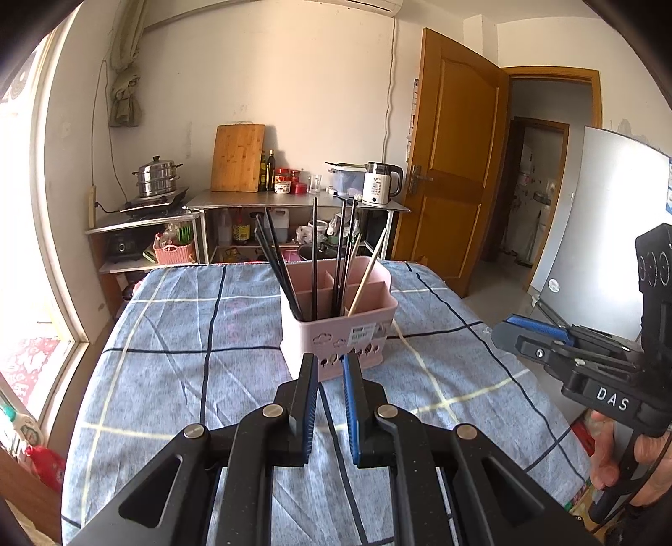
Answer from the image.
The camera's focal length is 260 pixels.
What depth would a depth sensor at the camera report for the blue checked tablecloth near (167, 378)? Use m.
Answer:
0.31 meters.
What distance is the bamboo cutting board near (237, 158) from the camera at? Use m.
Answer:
1.34 meters.
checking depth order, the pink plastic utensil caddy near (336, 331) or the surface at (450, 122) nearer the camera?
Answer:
The pink plastic utensil caddy near (336, 331).
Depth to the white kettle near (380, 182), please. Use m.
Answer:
1.25 meters.
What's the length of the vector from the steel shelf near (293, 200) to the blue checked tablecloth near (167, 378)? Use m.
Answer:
1.19 meters.
